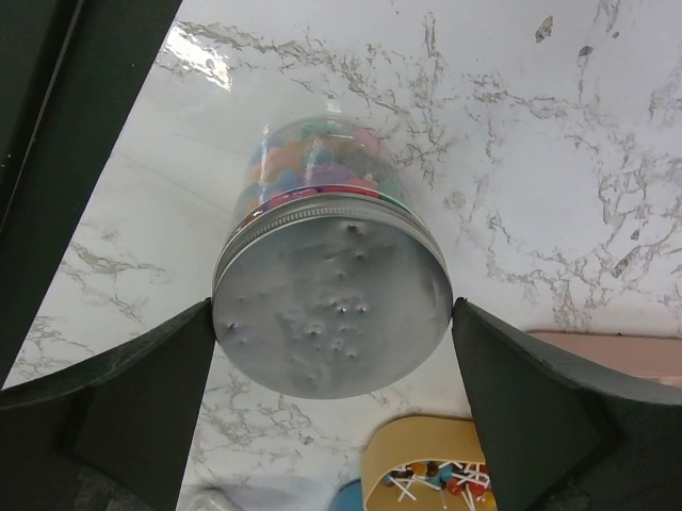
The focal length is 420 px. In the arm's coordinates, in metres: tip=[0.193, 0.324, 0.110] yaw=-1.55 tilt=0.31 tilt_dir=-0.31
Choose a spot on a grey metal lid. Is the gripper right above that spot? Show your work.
Grey metal lid: pixel (341, 256)
Where the gripper would land: (333, 314)
Offset right in the image ≈ 0.003 m
Offset up in the image ≈ 0.028 m
Image right, in the arm's axes = (cos(yaw), sin(yaw)) = (cos(-1.55), sin(-1.55)) = (0.021, -1.000)
Image up, in the arm's axes = (-sin(yaw), cos(yaw)) = (1.000, 0.021)
Move = offset right × image right + offset up × image up = 0.003 × (0.021, -1.000) + 0.028 × (1.000, 0.021) = (0.028, -0.002) m
New position = tip + move = (0.193, 0.324) + (0.028, -0.002) = (0.221, 0.322) m
Length of the move = √(0.028² + (-0.002)²) = 0.028 m
Lined up (within 0.02 m)? 0.028 ≥ 0.02, so no
